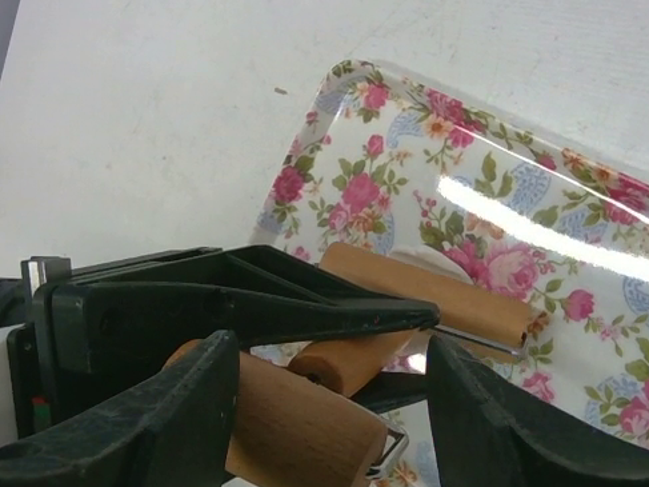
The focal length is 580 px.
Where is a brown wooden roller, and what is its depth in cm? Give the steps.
Position in the image: (481, 314)
Edges: (322, 259), (527, 328)
Span in pixels = √((527 − 322)² + (328 − 259)²) = 216 px
Real span ≈ 9.7 cm
Distance from the camera = focal length × real span / span in pixels = 580 × 9.7 / 216 = 26.0 cm
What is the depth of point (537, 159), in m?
0.306
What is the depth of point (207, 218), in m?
0.438
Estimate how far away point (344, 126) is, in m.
0.376
